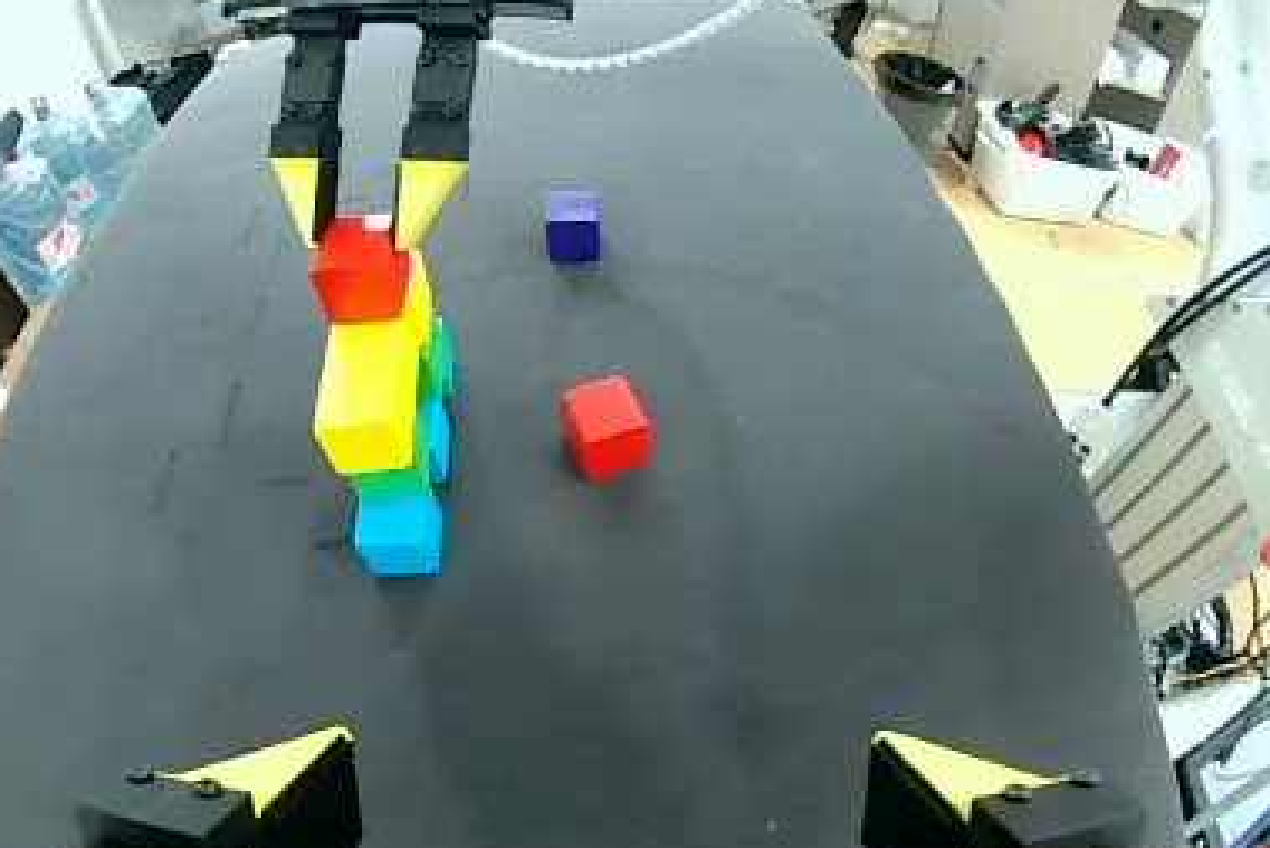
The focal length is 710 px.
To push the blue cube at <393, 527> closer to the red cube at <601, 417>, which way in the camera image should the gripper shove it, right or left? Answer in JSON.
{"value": "right"}

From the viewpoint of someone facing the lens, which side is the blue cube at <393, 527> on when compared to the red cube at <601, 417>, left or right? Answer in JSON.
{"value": "right"}

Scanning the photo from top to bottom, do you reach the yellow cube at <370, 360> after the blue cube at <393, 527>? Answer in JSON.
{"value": "no"}

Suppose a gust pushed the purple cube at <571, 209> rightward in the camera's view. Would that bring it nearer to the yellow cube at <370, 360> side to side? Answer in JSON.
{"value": "no"}

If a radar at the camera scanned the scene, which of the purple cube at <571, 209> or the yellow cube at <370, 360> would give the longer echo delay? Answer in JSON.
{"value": "the purple cube"}

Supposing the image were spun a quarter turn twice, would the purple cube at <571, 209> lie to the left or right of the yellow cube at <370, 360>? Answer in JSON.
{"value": "left"}

